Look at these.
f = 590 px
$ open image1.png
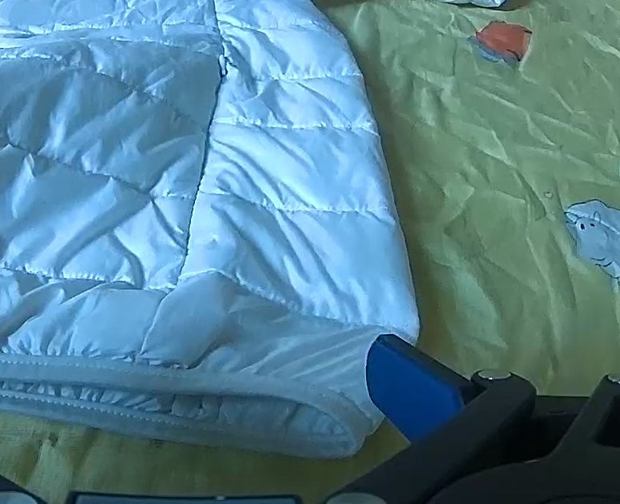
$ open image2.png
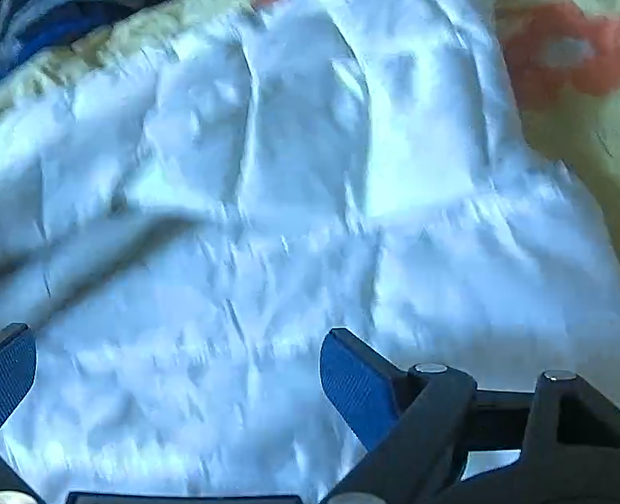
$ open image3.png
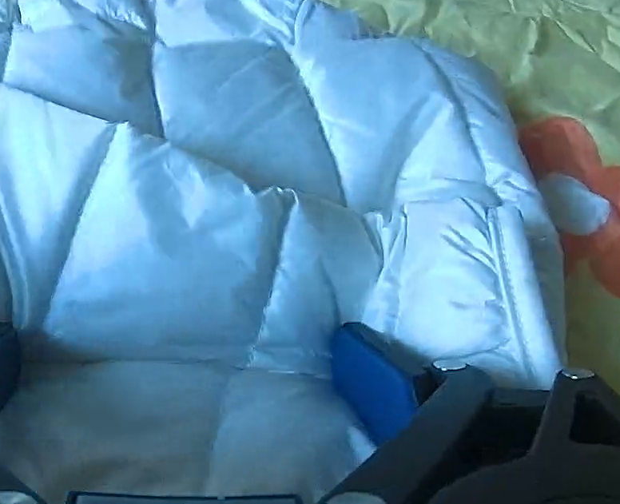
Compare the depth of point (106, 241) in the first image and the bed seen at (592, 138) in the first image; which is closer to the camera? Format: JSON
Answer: {"estimate": "point (106, 241) in the first image"}
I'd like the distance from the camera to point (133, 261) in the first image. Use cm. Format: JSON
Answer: {"estimate_cm": 23.2}
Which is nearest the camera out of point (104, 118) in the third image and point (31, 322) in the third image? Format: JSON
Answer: {"estimate": "point (31, 322) in the third image"}
